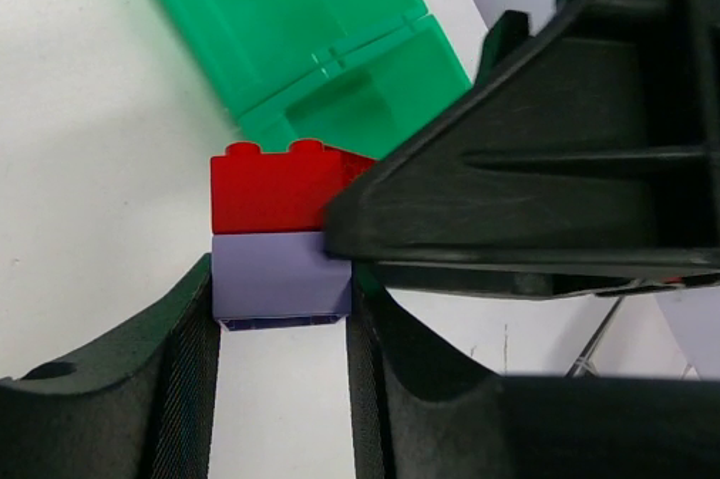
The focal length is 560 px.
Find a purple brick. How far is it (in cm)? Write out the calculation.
Pixel: (275, 279)
Edge pixels: (213, 282), (351, 277)
Size in pixels = sqrt((351 - 213)^2 + (282 - 277)^2) = 138 px
True size ≈ 3.2 cm
Distance = focal length * true size / size in pixels = 560 * 3.2 / 138 = 13.0 cm
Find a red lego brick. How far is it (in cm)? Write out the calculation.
Pixel: (262, 191)
Edge pixels: (291, 147), (294, 231)
Size in pixels = sqrt((294 - 291)^2 + (231 - 147)^2) = 84 px
True size ≈ 2.0 cm
Distance = focal length * true size / size in pixels = 560 * 2.0 / 84 = 13.3 cm
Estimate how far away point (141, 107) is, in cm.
36.2
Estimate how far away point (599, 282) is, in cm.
14.7
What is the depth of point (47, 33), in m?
0.339
